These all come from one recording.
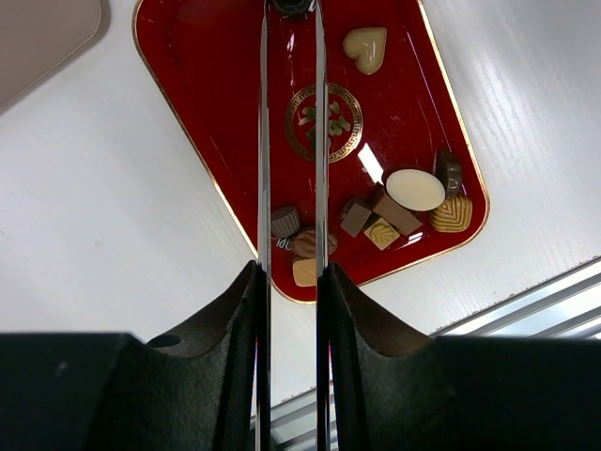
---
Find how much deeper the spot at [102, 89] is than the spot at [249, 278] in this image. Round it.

14 centimetres

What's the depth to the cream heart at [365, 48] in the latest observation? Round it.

23 centimetres

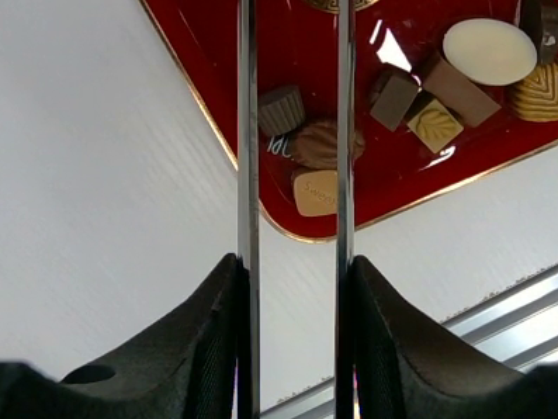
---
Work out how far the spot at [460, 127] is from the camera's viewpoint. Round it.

25 centimetres

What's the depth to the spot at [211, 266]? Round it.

31 centimetres

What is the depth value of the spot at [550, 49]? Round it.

23 centimetres

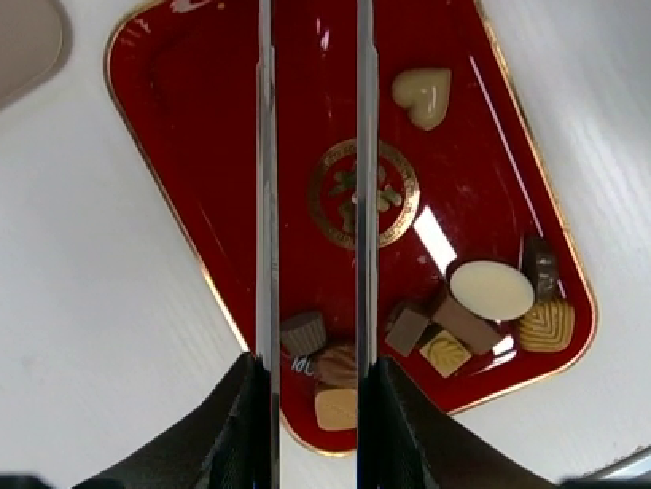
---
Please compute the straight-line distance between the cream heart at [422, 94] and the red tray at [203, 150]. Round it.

11 centimetres

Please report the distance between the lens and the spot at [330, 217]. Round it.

32 centimetres

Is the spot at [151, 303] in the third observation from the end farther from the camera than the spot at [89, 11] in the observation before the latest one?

yes

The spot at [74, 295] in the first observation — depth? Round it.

33 centimetres

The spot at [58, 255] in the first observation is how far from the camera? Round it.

31 centimetres

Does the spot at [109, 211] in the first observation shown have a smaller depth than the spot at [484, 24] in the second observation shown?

no

